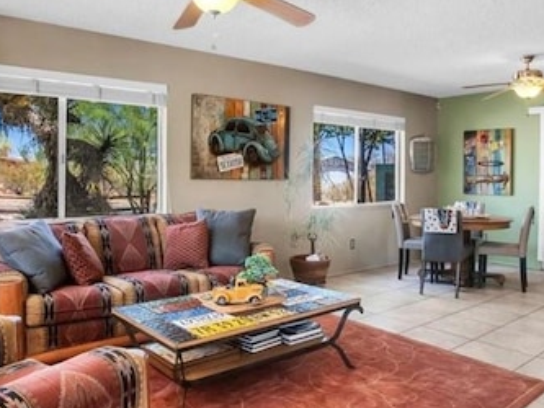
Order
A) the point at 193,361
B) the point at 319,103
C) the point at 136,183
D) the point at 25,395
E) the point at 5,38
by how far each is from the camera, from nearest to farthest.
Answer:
the point at 25,395, the point at 193,361, the point at 5,38, the point at 136,183, the point at 319,103

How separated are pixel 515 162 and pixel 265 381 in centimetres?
525

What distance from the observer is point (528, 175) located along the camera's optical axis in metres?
6.45

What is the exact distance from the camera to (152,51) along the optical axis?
4.50 meters

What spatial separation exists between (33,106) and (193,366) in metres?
2.68

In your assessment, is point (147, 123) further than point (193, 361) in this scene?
Yes

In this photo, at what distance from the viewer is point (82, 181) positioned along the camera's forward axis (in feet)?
14.1

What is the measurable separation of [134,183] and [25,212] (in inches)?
37.6

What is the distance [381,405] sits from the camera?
2.61m

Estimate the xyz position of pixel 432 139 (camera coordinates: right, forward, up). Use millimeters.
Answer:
(2464, 7324, 996)

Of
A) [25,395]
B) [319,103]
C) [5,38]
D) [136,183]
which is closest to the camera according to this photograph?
[25,395]

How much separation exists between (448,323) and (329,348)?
121 cm

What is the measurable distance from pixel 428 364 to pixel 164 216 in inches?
99.4

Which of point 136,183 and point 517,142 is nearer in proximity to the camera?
point 136,183

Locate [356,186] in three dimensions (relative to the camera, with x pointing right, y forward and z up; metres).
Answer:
(1.15, 6.44, 0.24)

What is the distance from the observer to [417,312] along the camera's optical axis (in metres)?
4.36

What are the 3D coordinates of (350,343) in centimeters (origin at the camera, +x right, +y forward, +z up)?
(58, 355, -102)

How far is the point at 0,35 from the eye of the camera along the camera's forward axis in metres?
3.74

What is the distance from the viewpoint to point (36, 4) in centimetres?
349

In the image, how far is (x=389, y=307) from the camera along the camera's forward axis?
4546 millimetres

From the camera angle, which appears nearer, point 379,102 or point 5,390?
point 5,390

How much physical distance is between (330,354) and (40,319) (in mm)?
1923

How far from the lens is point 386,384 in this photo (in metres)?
2.87
